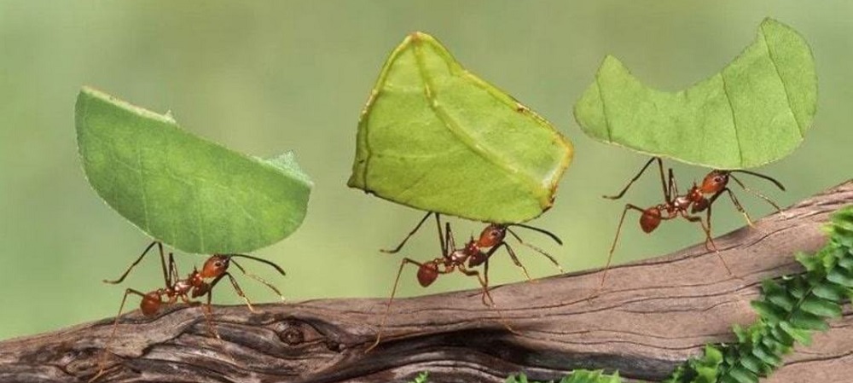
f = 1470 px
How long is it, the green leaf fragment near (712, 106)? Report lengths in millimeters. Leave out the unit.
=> 16
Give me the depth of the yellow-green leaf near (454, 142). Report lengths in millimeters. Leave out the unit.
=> 94
